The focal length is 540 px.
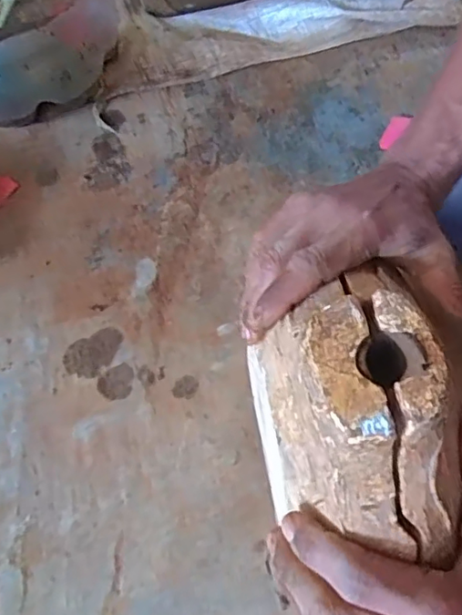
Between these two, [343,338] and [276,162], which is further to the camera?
[276,162]

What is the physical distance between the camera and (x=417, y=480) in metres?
0.26

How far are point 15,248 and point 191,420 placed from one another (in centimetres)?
27.1

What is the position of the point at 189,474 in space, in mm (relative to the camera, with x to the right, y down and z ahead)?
(-33, 141, 498)

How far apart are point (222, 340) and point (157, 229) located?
14.6 cm

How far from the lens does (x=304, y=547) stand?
0.908ft

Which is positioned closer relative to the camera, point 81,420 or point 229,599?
point 229,599

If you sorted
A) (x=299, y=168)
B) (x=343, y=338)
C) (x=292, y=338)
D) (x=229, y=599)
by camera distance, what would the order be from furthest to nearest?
(x=299, y=168), (x=229, y=599), (x=292, y=338), (x=343, y=338)

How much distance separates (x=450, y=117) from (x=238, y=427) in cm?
32.0

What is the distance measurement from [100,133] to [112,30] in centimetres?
12.3

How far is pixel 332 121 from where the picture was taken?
23.96 inches

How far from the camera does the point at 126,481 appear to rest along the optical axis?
1.641 ft

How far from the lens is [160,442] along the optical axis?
1.670 ft

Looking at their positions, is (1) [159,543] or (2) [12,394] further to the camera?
(2) [12,394]

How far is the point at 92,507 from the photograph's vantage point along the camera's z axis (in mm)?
497

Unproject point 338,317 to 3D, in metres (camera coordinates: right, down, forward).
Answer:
(0.051, 0.004, 0.250)

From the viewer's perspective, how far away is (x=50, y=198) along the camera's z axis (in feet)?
2.02

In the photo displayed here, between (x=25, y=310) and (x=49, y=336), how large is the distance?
41 mm

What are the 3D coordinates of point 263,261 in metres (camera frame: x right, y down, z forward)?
(0.021, -0.030, 0.329)

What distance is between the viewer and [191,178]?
603 mm

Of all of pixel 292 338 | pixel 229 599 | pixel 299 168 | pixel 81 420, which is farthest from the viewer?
pixel 299 168

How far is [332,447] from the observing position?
0.25 m

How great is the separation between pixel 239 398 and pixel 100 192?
0.28 meters
